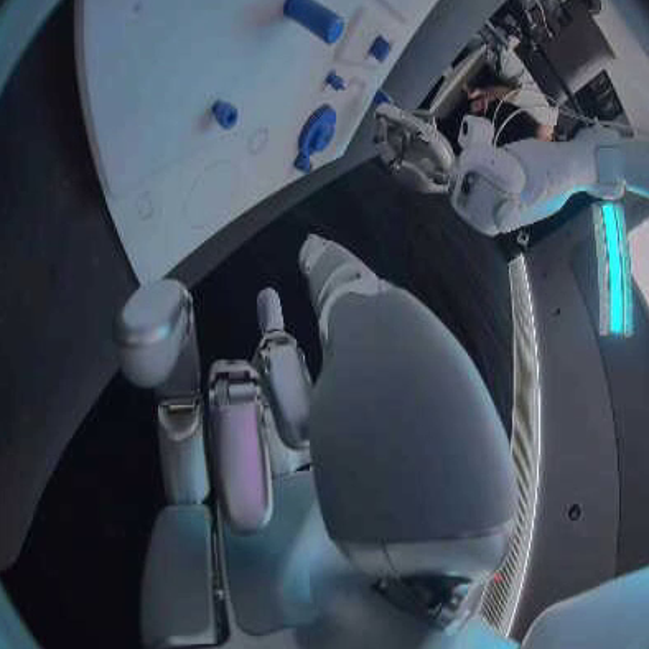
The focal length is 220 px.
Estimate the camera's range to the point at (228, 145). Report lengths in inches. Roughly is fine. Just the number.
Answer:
6
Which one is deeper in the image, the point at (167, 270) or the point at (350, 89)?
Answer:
point at (350, 89)
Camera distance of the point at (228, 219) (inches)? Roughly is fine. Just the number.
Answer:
9
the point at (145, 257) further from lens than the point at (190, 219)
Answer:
No.
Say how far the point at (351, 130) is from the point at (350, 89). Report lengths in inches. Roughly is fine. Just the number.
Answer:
4
